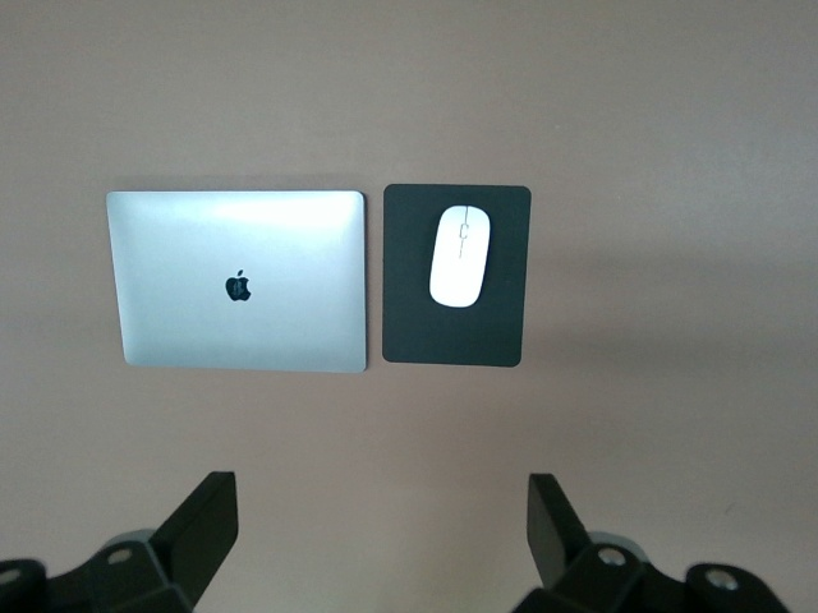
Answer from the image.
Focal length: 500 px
[request] Euclidean distance, fingertips → the mouse? Answer in a sentence.
[reply] The mouse is located 41.3 centimeters from the end effector's fingertips.
